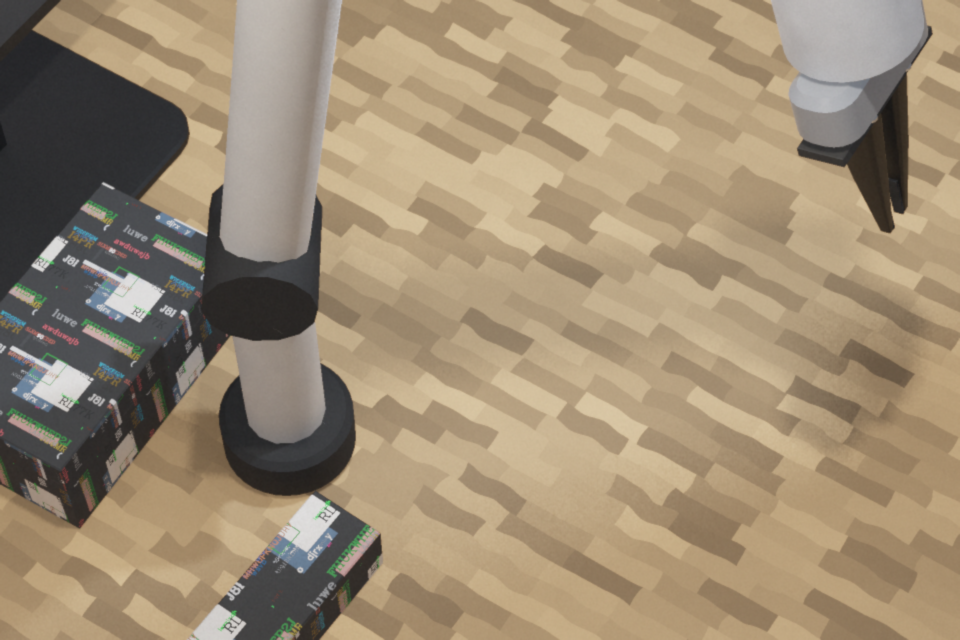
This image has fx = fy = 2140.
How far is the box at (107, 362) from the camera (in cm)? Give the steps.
Actual size ≈ 11.3 cm
Opposite edges: (12, 288), (170, 411)
Size in the image = √((170 − 12)² + (411 − 288)²) = 200 px
Distance from the camera = focal length × actual size ÷ size in the image = 2140 × 11.3 ÷ 200 = 120.9 cm
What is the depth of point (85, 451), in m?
1.146
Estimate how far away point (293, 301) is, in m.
1.041
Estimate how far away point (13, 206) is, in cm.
129.5
